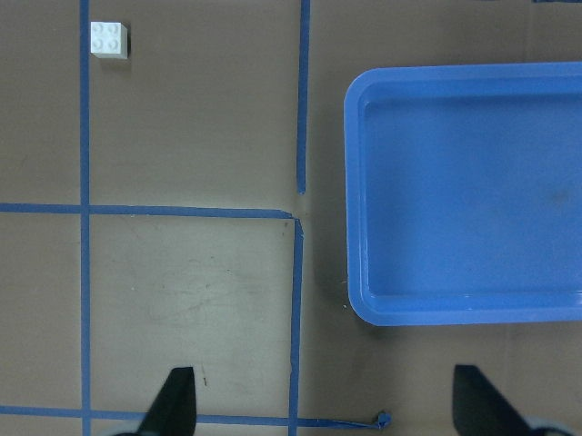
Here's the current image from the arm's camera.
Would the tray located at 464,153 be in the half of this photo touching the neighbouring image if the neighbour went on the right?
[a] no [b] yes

[b] yes

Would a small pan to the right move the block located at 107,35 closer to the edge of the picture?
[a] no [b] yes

[b] yes

